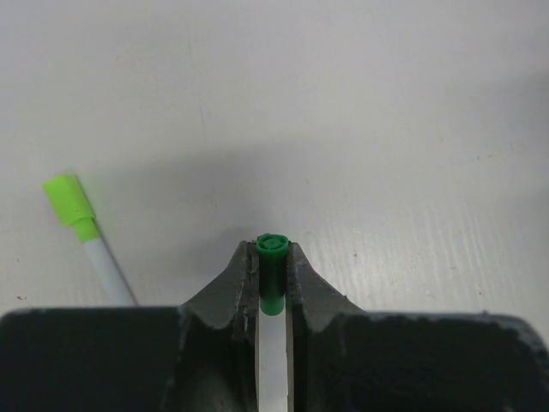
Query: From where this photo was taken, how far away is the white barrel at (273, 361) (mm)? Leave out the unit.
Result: 169
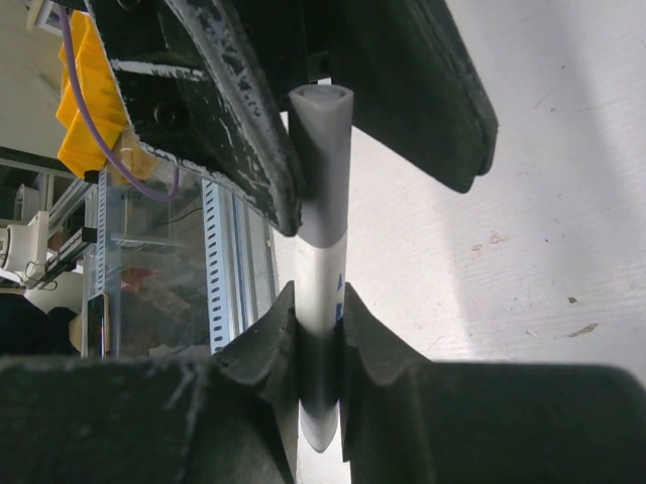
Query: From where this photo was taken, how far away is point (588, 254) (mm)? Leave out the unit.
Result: 208
